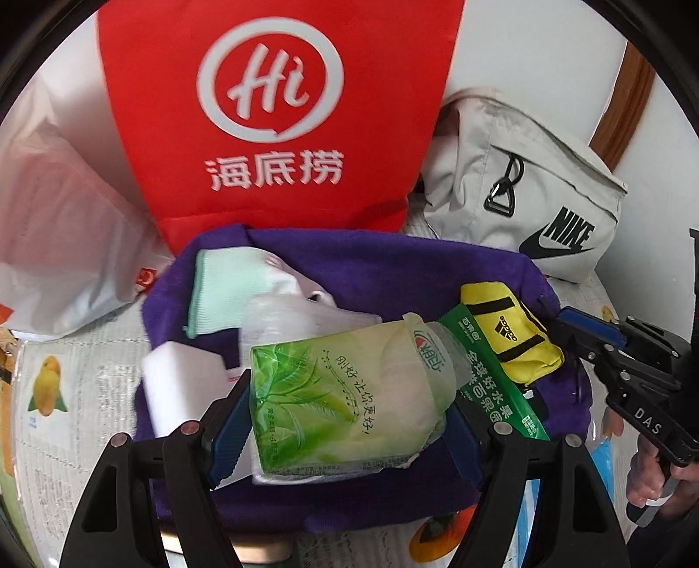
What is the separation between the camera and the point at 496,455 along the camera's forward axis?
0.207ft

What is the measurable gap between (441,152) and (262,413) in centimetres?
26.6

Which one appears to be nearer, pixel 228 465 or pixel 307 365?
pixel 228 465

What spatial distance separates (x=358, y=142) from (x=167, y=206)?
6.13 inches

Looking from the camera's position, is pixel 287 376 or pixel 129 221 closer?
pixel 287 376

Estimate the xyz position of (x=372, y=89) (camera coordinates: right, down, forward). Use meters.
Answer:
(0.017, -0.129, 0.123)

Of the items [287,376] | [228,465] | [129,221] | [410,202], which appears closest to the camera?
[228,465]

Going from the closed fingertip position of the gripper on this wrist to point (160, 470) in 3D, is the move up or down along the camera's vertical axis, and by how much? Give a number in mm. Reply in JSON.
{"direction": "down", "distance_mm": 18}

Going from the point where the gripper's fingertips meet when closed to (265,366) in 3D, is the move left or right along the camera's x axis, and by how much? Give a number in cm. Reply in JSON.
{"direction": "left", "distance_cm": 3.1}

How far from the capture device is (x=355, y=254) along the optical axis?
0.22 metres

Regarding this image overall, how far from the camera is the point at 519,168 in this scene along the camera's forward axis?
0.637 ft

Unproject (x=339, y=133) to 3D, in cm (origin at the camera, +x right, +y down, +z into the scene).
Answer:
(-0.4, -11.0, 14.8)

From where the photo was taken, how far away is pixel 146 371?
116mm

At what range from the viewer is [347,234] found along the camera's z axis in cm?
21.5

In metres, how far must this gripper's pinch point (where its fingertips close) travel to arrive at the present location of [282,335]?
0.04

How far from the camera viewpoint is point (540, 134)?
0.17 meters

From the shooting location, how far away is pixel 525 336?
185 mm

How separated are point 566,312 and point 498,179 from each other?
0.14 meters

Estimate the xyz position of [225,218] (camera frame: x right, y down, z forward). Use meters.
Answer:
(-0.097, -0.069, 0.195)

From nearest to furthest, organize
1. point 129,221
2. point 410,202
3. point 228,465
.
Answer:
point 228,465, point 129,221, point 410,202

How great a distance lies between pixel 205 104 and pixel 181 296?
13.2 centimetres

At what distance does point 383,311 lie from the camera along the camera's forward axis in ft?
0.71

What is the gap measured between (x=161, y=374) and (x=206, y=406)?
0.03m

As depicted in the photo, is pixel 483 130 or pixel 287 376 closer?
pixel 287 376

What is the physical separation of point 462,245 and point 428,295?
5.8 centimetres

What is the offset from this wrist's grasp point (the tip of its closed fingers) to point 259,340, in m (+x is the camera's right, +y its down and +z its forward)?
(-0.047, -0.015, 0.011)

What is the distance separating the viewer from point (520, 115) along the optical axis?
16.5cm
